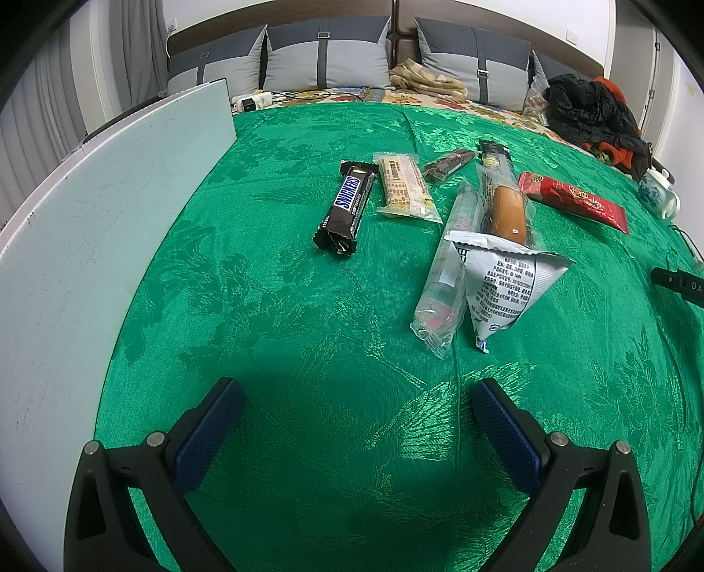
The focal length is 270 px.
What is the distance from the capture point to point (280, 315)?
5.30 inches

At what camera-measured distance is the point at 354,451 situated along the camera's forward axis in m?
0.096

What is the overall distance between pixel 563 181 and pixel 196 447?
0.436m

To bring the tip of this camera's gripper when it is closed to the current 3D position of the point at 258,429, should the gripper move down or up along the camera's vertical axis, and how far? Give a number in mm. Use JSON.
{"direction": "down", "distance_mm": 19}

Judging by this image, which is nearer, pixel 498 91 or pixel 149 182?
pixel 149 182

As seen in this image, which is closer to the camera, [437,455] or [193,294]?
[437,455]

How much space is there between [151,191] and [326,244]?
0.477 ft

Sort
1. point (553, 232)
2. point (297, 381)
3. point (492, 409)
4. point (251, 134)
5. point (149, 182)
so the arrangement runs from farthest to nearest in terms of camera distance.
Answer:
point (251, 134)
point (553, 232)
point (149, 182)
point (297, 381)
point (492, 409)

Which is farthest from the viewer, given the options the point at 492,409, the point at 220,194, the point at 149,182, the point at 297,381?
the point at 220,194

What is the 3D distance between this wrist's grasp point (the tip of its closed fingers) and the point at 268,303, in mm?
58

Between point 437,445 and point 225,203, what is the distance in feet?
0.754

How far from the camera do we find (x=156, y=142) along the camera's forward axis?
139mm

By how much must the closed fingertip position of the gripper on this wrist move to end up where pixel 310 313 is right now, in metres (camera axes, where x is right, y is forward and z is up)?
(-0.023, 0.005, 0.029)

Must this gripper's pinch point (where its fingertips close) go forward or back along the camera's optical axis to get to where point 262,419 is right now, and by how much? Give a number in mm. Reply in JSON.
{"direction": "back", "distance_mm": 27}

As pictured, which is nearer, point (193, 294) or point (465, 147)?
point (193, 294)

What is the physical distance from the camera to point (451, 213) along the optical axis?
0.172m

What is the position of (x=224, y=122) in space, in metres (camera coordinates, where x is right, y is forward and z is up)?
(-0.163, 0.253, 0.225)

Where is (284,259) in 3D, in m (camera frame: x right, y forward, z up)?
(-0.043, 0.158, 0.026)

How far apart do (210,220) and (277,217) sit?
6.0 cm

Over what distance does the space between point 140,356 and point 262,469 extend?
96mm

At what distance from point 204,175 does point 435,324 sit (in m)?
0.270

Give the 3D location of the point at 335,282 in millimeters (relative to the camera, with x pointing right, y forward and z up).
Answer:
(-11, 147, 11)

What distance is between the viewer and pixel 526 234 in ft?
0.485

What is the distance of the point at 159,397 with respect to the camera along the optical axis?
0.104 m

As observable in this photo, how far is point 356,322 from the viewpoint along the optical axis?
133 millimetres

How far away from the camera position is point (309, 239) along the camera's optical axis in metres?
0.169

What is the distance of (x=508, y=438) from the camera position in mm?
72
